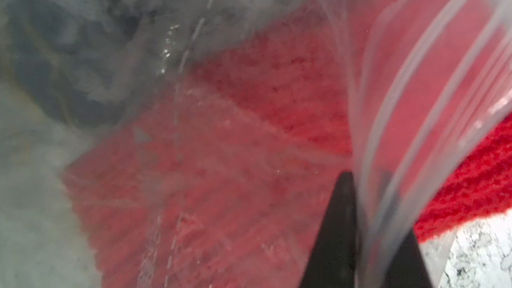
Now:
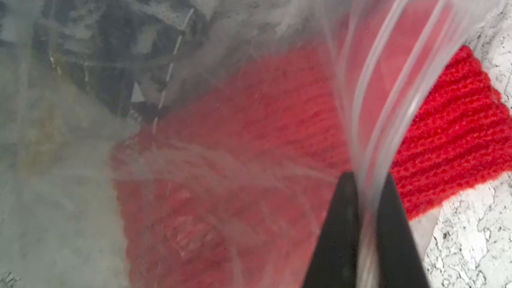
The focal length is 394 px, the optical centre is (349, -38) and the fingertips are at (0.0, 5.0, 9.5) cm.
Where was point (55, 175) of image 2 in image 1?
[9, 181]
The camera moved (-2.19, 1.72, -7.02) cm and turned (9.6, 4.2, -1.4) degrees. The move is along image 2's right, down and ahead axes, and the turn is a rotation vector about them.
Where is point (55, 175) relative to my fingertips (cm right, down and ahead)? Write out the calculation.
Match in image 1: (9, 181)
Lens distortion: small
Without the rotation = (9, 181) rotated by (-9.6, -4.2, 1.4) degrees = (-100, 289)
Parallax in x = -100 - 55 = -155 px
Pixels from centre = -100 - 349 = -449 px
Depth = (focal length × move right - pixels from centre × move ahead) / parallax = (394 × (-2.19) - (-449) × (-7.02)) / (-155) = (-862.86 - 3151.98) / (-155) = -4014.84 / (-155) = 25.9 cm
Right of the camera ≈ -19.4 cm
Down from the camera ≈ 13.1 cm
Offset = (right, down, depth) - fingertips = (-19.4, 13.1, 25.9) - (0.0, 5.0, 9.5) = (-19.4, 8.1, 16.4) cm
Between the fingers? no
